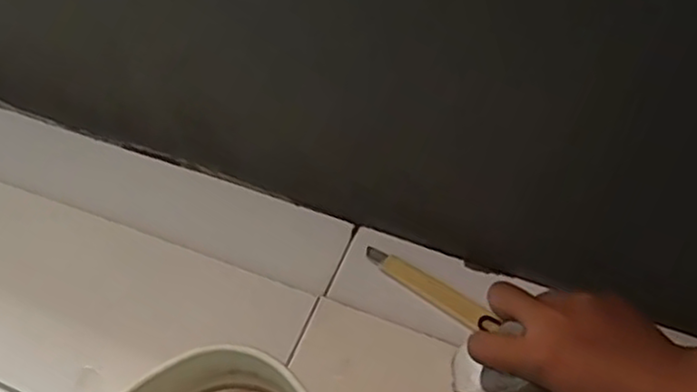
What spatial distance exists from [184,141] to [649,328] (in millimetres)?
380

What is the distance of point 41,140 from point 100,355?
0.774ft

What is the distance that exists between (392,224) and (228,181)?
0.152m

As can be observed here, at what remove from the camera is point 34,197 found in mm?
611

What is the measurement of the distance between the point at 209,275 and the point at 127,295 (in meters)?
0.065

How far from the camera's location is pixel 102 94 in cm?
58.6

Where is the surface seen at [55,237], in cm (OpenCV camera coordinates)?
(-24.2, 3.4, 58.8)

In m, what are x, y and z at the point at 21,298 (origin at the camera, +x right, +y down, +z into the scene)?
(-0.257, 0.081, 0.557)

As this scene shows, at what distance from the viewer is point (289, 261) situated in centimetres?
56.8

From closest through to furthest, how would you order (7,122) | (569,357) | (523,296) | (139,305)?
(569,357), (523,296), (139,305), (7,122)

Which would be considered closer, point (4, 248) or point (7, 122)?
point (4, 248)

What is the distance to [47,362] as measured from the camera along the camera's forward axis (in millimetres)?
530

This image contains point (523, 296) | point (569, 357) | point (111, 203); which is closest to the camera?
point (569, 357)

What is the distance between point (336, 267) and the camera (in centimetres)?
56.6

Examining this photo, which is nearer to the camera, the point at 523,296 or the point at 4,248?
the point at 523,296

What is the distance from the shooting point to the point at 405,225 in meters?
0.575

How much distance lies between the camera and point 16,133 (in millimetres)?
666

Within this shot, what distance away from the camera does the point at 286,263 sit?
1.858 feet

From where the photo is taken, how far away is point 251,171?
59.4 centimetres

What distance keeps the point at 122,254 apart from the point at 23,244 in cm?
8.6

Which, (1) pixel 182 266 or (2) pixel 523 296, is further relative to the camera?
(1) pixel 182 266

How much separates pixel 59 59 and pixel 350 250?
0.281 metres

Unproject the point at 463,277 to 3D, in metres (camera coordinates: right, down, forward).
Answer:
(0.091, 0.065, 0.564)
